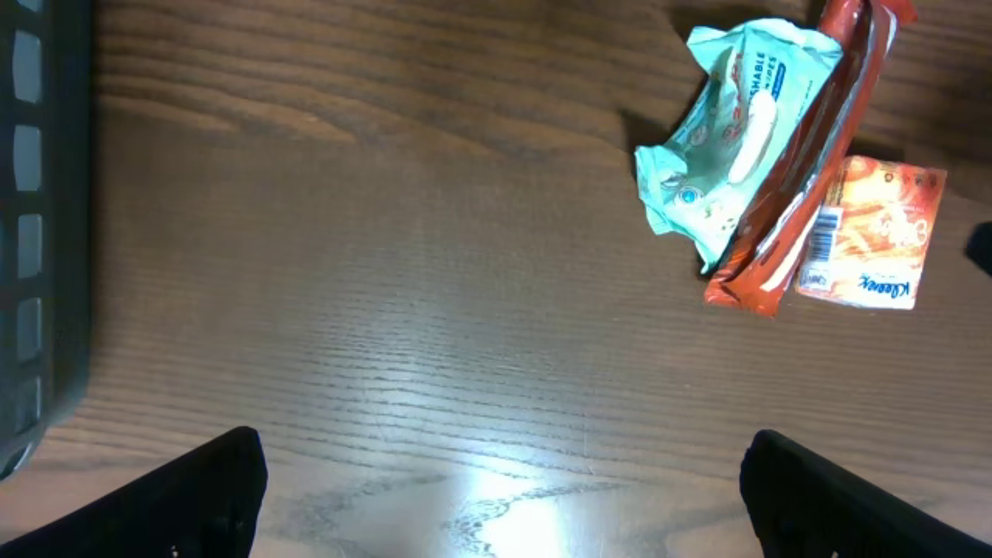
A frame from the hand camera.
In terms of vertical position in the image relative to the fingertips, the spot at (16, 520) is further down.
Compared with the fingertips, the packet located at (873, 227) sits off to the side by 19 centimetres right.
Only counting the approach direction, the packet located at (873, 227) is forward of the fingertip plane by 17 centimetres.
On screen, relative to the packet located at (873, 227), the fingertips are lower.
